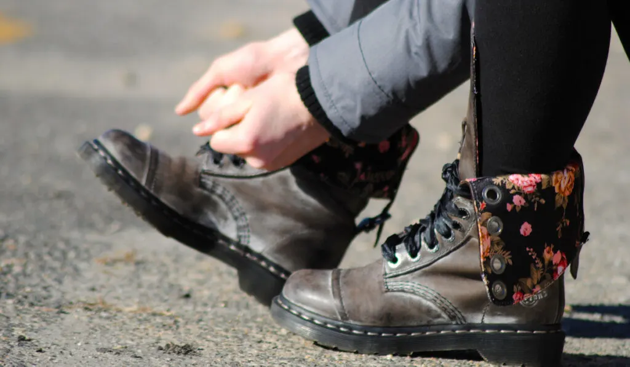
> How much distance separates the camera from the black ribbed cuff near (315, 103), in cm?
107.1 centimetres.
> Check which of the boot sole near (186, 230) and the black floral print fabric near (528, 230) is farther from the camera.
The boot sole.
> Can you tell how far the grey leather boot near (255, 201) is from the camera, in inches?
46.8 inches.
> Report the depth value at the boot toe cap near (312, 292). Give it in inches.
42.2 inches.
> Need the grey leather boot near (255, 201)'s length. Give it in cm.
30.0 centimetres.
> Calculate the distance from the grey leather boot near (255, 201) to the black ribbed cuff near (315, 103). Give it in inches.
6.4 inches.
